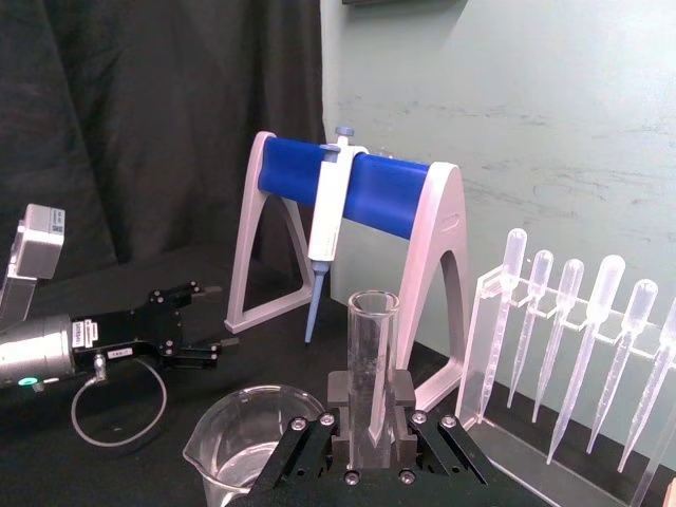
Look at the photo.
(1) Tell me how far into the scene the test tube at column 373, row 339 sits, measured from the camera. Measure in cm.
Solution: About 13.7 centimetres.
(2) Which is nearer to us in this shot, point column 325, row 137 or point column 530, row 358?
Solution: Point column 530, row 358.
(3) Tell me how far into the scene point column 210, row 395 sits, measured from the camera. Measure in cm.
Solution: About 48.4 centimetres.
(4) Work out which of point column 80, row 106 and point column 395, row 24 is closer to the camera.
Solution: Point column 80, row 106.
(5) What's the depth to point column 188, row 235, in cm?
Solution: About 87.8 centimetres.
